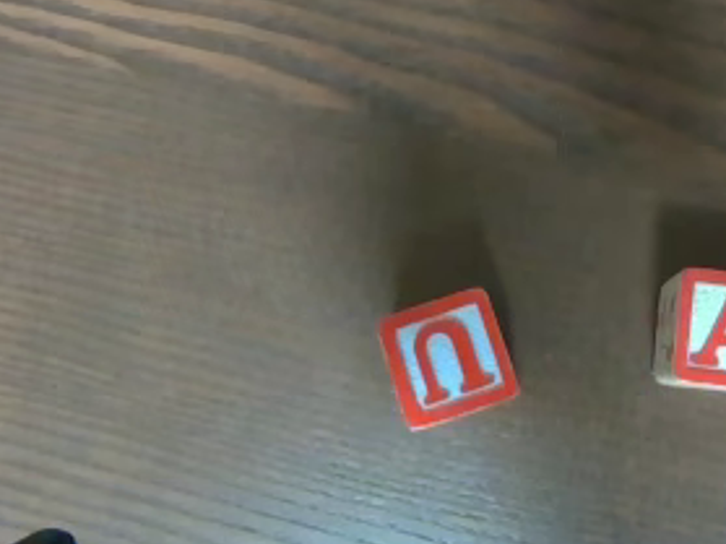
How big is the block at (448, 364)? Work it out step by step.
Actual size ≈ 3.0 cm
Edges: (428, 303), (465, 414)
Apparent size = √((465 - 428)² + (414 - 303)²) = 117 px
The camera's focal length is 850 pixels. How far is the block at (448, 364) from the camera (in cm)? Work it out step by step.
Depth = focal length · actual size / apparent size = 850 · 3.0 / 117 = 21.8 cm
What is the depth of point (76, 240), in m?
0.255
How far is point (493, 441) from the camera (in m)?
0.245
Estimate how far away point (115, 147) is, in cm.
25.9
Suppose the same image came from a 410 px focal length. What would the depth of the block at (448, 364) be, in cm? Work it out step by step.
Depth = focal length · actual size / apparent size = 410 · 3.0 / 117 = 10.5 cm
